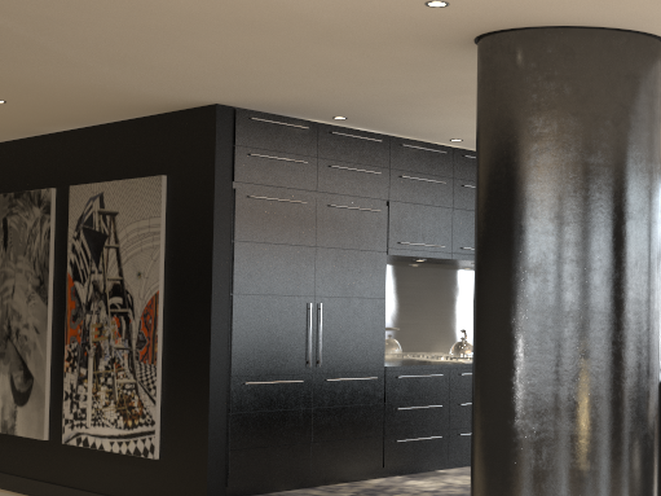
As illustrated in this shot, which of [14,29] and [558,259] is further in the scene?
[14,29]

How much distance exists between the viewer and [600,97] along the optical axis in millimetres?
5116

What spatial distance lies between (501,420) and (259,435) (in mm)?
2700

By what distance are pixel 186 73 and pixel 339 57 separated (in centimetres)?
99

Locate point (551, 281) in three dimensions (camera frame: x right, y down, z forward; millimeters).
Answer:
(996, 151, 5081)

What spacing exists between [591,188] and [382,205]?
3369 mm

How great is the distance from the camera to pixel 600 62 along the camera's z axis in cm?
512

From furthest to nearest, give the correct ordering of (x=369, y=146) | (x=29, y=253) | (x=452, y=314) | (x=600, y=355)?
1. (x=452, y=314)
2. (x=29, y=253)
3. (x=369, y=146)
4. (x=600, y=355)

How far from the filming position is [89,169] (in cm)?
841

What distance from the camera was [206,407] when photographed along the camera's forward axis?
7273 millimetres

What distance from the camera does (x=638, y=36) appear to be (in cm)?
518

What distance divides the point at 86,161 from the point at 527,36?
423cm

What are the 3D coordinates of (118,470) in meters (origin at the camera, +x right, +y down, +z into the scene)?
(-1.45, 1.53, 7.95)

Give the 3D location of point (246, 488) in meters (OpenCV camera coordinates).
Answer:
(-0.54, 1.56, 7.43)

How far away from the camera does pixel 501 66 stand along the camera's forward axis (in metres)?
5.25

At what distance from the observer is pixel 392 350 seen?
9.36 meters

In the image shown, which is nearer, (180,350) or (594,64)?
(594,64)

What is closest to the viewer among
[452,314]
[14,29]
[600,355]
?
[600,355]

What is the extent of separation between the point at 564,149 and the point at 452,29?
2.52 ft

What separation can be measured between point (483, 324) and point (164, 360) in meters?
3.00

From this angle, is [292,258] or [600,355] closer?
[600,355]

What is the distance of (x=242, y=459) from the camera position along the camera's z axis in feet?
24.3

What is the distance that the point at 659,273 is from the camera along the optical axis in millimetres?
5235
